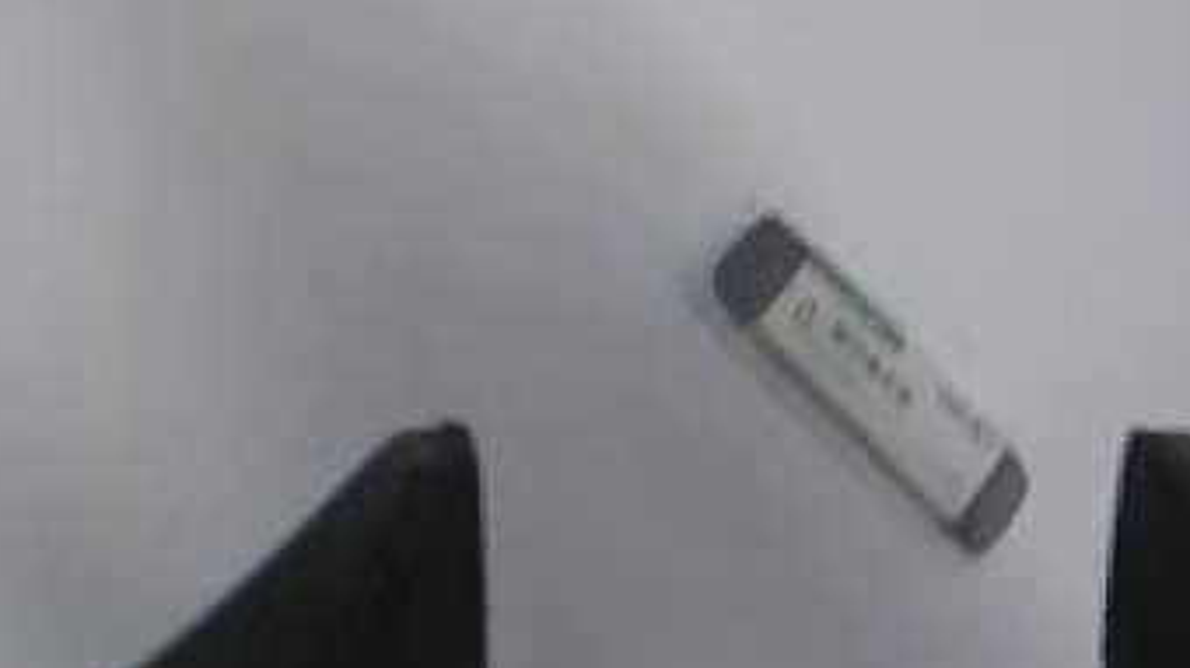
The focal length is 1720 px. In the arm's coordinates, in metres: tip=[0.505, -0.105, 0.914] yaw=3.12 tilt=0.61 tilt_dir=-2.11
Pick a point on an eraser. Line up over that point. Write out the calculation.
Eraser: pixel (866, 382)
Where the gripper would land: (454, 469)
Gap right in the picture ≈ 0.063 m
Gap up in the picture ≈ 0.013 m
Picture right, in the arm's axes = (cos(yaw), sin(yaw)) = (cos(3.12), sin(3.12)) = (-1.000, 0.022)
Picture up, in the arm's axes = (-sin(yaw), cos(yaw)) = (-0.022, -1.000)
Move = gap right × picture right + gap up × picture up = 0.063 × (-1.000, 0.022) + 0.013 × (-0.022, -1.000) = (-0.063, -0.012) m
Target = tip + move = (0.505, -0.105) + (-0.063, -0.012) = (0.442, -0.117) m
Length of the move = √((-0.063)² + (-0.012)²) = 0.064 m
Lined up already (within 0.02 m)? 0.064 ≥ 0.02, so no
